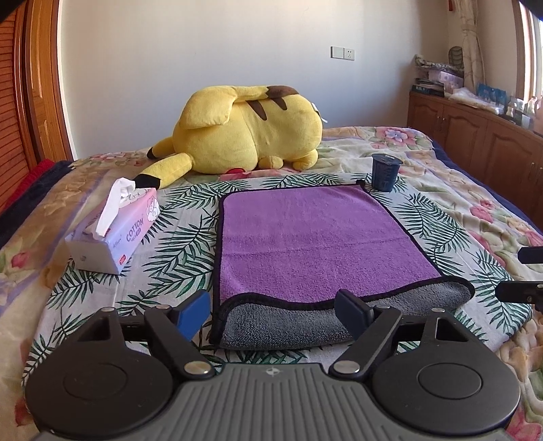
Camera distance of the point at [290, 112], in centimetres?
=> 56.8 centimetres
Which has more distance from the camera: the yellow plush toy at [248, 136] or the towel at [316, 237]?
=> The yellow plush toy
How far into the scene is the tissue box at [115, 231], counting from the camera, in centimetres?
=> 27.3 centimetres
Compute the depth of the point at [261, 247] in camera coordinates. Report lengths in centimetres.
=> 32.7 centimetres
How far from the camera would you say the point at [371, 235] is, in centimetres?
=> 35.1 centimetres
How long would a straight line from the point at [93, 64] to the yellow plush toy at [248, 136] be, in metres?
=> 1.477 metres
